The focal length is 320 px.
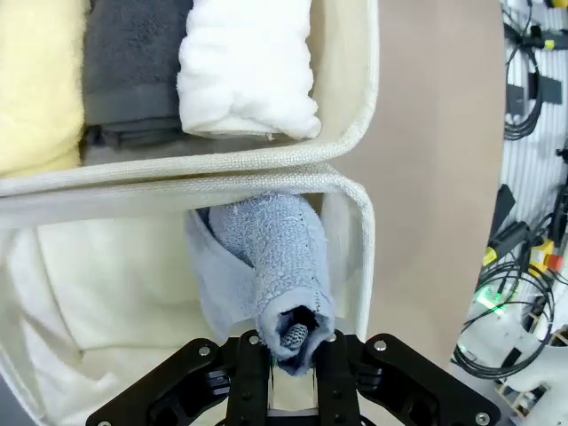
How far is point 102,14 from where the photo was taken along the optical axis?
0.482 feet

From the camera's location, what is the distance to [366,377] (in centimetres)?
10.0

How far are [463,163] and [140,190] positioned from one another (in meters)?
0.345

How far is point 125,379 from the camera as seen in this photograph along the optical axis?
26.2cm

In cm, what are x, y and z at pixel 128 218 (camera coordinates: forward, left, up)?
(26.0, 13.5, -0.2)

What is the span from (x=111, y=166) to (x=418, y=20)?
314 mm

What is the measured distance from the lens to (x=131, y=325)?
0.294 meters

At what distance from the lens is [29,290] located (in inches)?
9.22

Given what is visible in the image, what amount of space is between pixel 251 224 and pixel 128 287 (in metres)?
0.193

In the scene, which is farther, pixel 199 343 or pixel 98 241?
pixel 98 241

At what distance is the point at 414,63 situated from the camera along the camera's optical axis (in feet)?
0.930

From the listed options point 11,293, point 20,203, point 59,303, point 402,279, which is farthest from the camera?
point 402,279

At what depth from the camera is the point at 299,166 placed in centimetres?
16.2

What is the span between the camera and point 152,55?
16.2 cm

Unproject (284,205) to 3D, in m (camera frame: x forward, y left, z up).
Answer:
(0.156, -0.001, 0.006)

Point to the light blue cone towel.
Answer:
(283, 256)

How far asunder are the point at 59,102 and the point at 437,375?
0.238 meters

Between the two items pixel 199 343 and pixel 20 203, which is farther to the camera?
pixel 20 203
